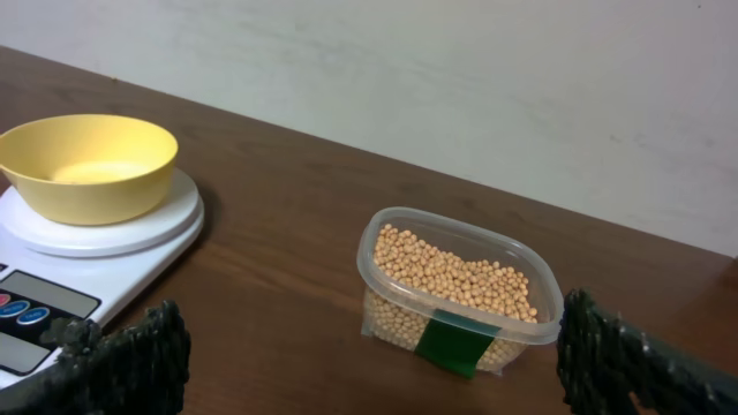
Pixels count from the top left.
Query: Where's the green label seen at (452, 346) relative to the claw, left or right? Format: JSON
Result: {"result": "right"}
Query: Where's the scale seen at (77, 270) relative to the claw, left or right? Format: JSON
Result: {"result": "left"}
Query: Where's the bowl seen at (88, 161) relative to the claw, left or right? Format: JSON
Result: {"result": "left"}
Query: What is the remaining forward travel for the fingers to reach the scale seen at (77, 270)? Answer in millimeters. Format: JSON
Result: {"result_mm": 149}
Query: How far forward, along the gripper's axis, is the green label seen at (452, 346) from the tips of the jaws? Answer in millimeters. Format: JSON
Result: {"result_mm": 137}
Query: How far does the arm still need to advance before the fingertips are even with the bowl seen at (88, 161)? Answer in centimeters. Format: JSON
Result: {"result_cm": 24.4}
